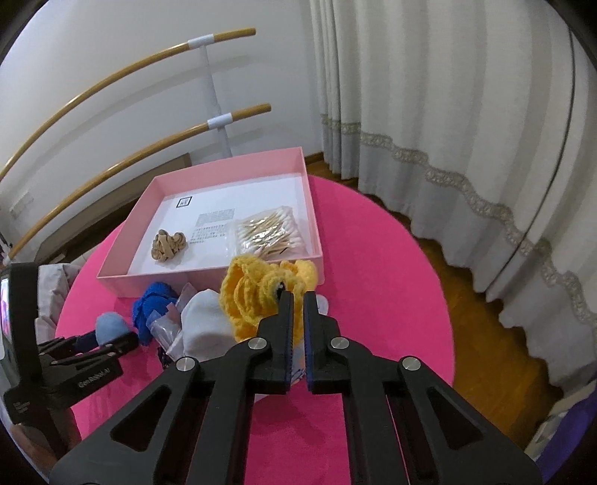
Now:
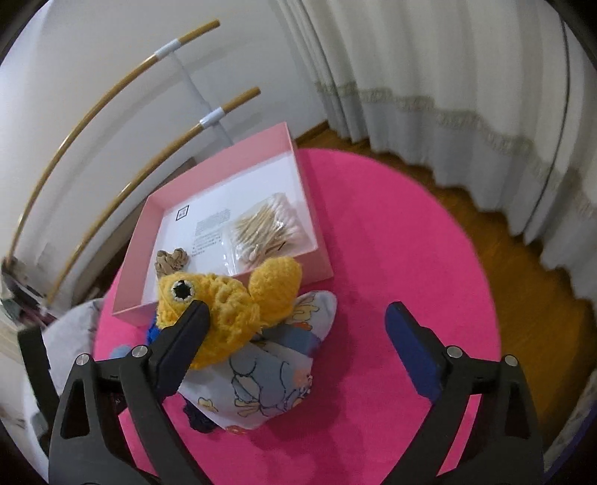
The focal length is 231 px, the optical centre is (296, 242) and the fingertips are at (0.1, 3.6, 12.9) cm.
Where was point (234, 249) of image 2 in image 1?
[238, 244]
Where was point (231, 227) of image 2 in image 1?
[239, 225]
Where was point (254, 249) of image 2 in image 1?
[259, 248]
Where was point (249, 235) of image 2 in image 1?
[255, 235]
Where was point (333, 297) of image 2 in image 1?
[326, 301]
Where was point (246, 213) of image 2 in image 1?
[254, 217]
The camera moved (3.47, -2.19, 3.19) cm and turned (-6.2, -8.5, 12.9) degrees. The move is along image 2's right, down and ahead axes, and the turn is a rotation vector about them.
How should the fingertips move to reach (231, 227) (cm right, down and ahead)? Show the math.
Match in image 1: (239, 225)
Lens distortion: small
With the camera's turn undone = (239, 225) rotated by (6.2, 8.5, -12.9) degrees = (269, 210)
Parallax in x = 269 - 231 = 38 px
Pixels from centre = 269 - 296 = -27 px
Depth = (focal length · move right - pixels from centre · move ahead) / parallax = (231 · 3.47 - (-27) · 3.19) / 38 = (801.57 - (-86.13)) / 38 = 887.7 / 38 = 23.4 cm
Right of the camera = (x - centre x) · depth / focal length = (231 - 296) · 23.4 / 231 = -6.6 cm
Down from the camera = (y - centre y) · depth / focal length = (227 - 242) · 23.4 / 231 = -1.5 cm
Offset = (right, down, depth) - fingertips = (-6.6, -1.5, 23.4) - (0.1, 3.6, 12.9) = (-6.7, -5.1, 10.5) cm
Between the fingers? no
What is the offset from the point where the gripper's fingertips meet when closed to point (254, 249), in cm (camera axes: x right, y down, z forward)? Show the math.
Match in image 1: (259, 248)
Lens distortion: small
With the camera's turn undone = (259, 248) rotated by (6.2, 8.5, -12.9) degrees = (293, 227)
Parallax in x = 293 - 254 = 39 px
Pixels from centre = 293 - 296 = -3 px
Depth = (focal length · move right - pixels from centre · move ahead) / parallax = (231 · 3.47 - (-3) · 3.19) / 39 = (801.57 - (-9.57)) / 39 = 811.14 / 39 = 20.8 cm
Right of the camera = (x - centre x) · depth / focal length = (254 - 296) · 20.8 / 231 = -3.8 cm
Down from the camera = (y - centre y) · depth / focal length = (249 - 242) · 20.8 / 231 = 0.6 cm
Offset = (right, down, depth) - fingertips = (-3.8, 0.6, 20.8) - (0.1, 3.6, 12.9) = (-3.9, -3.0, 7.9) cm
Between the fingers? no
